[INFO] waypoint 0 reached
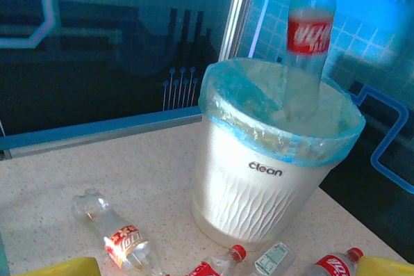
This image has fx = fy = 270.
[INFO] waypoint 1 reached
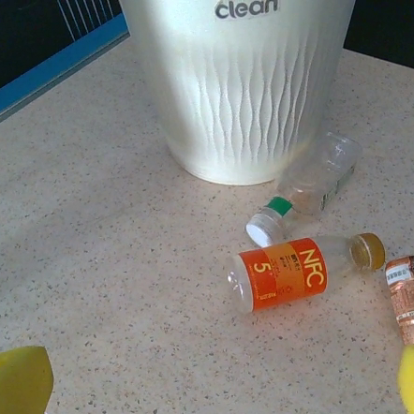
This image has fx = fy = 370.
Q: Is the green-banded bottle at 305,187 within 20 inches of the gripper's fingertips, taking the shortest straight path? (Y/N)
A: Y
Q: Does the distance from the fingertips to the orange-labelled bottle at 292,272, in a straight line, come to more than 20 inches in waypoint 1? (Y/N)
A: N
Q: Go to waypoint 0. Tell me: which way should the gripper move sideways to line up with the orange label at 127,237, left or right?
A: Left
